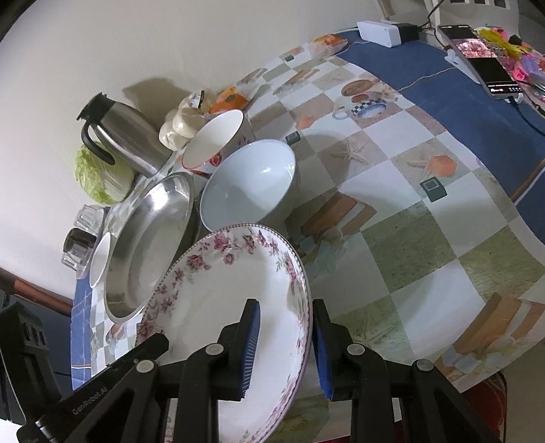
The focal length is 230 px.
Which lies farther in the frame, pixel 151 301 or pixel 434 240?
pixel 151 301

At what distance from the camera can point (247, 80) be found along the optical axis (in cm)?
51.7

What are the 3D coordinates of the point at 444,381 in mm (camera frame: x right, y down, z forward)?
(57, 51, 46)

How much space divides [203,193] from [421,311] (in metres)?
0.244

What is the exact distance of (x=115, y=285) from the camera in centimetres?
29.9

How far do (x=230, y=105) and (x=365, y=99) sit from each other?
0.851 ft

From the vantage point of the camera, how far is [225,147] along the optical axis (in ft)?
0.881

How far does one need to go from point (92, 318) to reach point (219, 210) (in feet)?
1.679

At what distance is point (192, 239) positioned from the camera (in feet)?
0.811

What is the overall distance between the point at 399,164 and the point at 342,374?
0.210 metres

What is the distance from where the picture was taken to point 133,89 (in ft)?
1.559

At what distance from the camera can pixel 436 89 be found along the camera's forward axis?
8.77 inches

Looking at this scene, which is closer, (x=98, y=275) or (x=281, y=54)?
(x=98, y=275)

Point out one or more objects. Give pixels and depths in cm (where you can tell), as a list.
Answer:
- pale blue bowl [250, 184]: 27.0 cm
- phone [481, 62]
- red-trimmed bowl [215, 138]: 35.1 cm
- white adapter [379, 31]
- large steel dish [145, 243]: 34.7 cm
- steel jug [123, 138]: 45.1 cm

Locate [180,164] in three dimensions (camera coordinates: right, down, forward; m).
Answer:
(-0.196, -0.124, 0.458)

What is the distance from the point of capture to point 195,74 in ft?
1.652

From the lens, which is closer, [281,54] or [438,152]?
[438,152]

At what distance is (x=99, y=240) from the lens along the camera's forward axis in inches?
23.22
